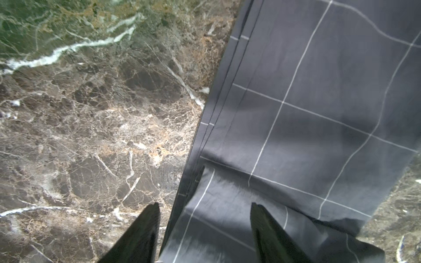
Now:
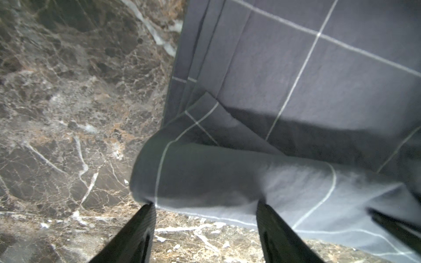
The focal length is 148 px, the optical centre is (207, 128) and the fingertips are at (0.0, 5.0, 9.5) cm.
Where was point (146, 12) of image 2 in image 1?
[187, 82]
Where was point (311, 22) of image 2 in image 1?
[278, 94]
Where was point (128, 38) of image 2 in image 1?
[175, 94]
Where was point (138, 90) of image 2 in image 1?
[176, 123]
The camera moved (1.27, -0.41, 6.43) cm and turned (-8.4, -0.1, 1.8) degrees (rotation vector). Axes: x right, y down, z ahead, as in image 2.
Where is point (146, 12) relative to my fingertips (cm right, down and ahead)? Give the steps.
Same point in image 1: (187, 82)
Lens distortion: small
Without the rotation = (187, 82) rotated by (8.4, 0.1, -1.8) degrees = (184, 58)
Parallax in y = 58 - 12 = 46 px
Pixels from centre = 58 - 128 = -70 px
Depth = (focal length * move down - pixels from centre * move ahead) / parallax = (148 * (-0.41) - (-70) * 6.43) / 46 = (-60.68 - (-450.1)) / 46 = 389.42 / 46 = 8.5 cm
Right of the camera: about -3.6 cm
Down from the camera: about -6.3 cm
Offset = (right, down, depth) - fingertips = (-3.6, -6.3, 8.5) - (0.0, 5.0, 9.5) = (-3.6, -11.3, -1.0) cm
Between the fingers? no
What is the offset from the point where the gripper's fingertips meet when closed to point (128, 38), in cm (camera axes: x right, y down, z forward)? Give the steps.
Same point in image 1: (175, 94)
Lens distortion: small
Without the rotation = (175, 94) rotated by (8.4, 0.1, -1.8) degrees = (172, 71)
Parallax in x = 172 - 128 = 44 px
Pixels from centre = 172 - 207 = -35 px
Depth = (focal length * move right - pixels from centre * move ahead) / parallax = (148 * 1.27 - (-35) * 6.43) / 44 = (187.96 - (-225.05)) / 44 = 413.01 / 44 = 9.4 cm
Right of the camera: about -5.1 cm
Down from the camera: about -5.4 cm
Offset = (right, down, depth) - fingertips = (-5.1, -5.4, 9.4) - (0.0, 5.0, 9.5) = (-5.1, -10.4, -0.1) cm
Between the fingers? no
